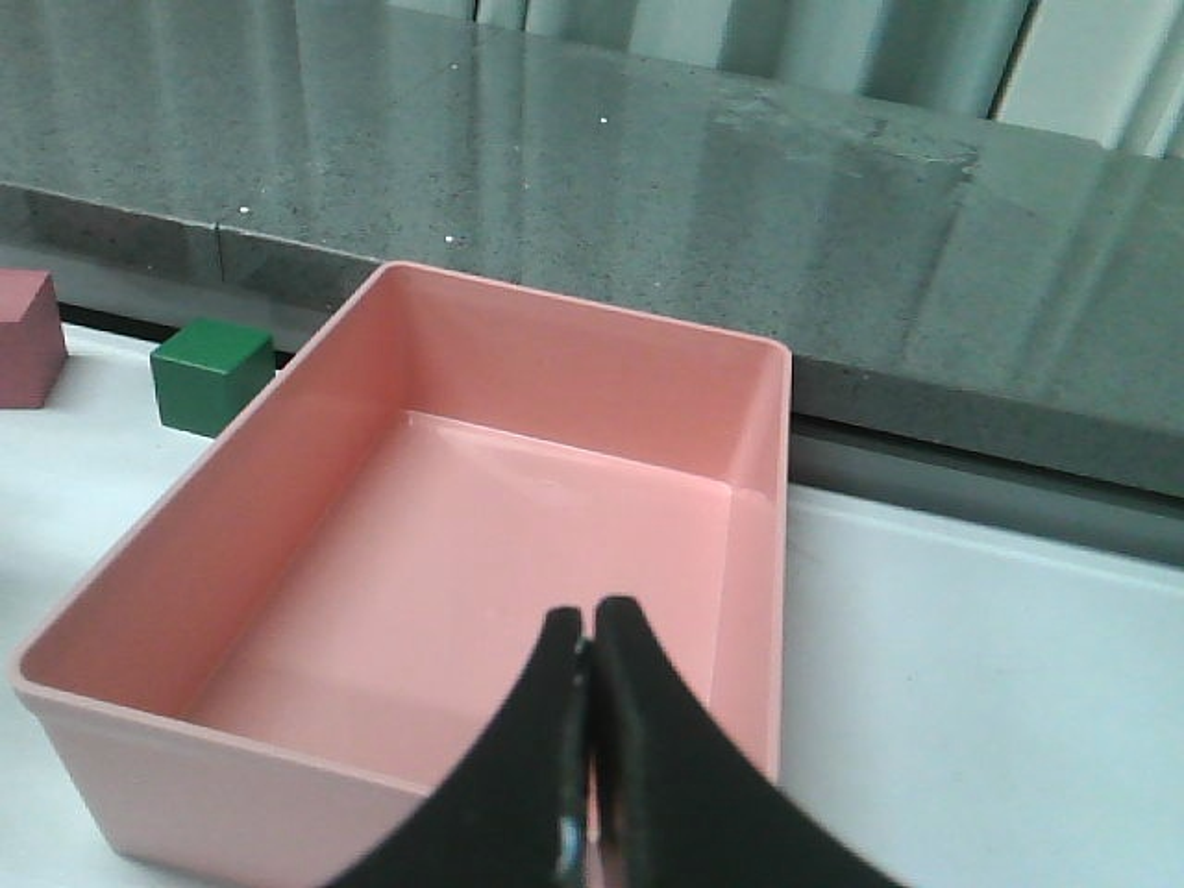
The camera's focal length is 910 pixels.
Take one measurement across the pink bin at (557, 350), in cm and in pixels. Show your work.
Actual span ≈ 25.2 cm
Edges: (96, 568), (784, 588)
Span in the image = √((784 - 96)² + (588 - 568)²) = 688 px
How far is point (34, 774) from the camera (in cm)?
36.0
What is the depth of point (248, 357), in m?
0.53
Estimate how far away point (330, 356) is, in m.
0.46
